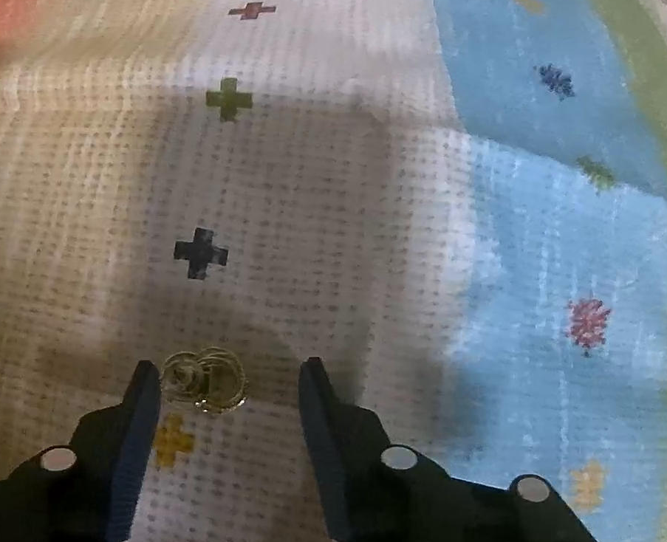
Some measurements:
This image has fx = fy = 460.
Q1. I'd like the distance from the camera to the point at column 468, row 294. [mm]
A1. 140

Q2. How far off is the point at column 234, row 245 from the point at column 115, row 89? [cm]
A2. 8.0

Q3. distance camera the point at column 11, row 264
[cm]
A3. 12.5

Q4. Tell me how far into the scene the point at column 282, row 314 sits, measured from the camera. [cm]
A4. 13.2

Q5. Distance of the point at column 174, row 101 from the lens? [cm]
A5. 14.8

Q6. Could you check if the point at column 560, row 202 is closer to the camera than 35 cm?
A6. Yes

